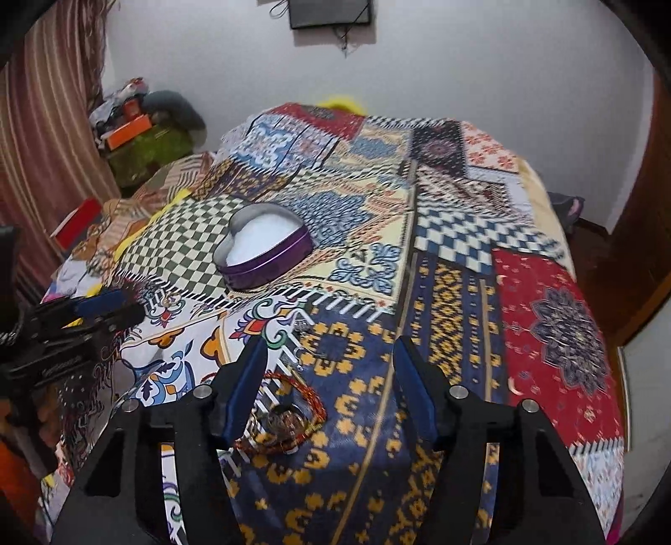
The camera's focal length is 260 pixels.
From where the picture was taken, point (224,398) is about 7.2 cm away.
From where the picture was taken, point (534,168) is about 106.2 cm away.
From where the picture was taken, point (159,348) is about 20.3 cm away.
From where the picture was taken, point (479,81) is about 83.8 cm away.
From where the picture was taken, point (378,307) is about 18.4 cm away.
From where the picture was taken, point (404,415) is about 12.4 cm away.
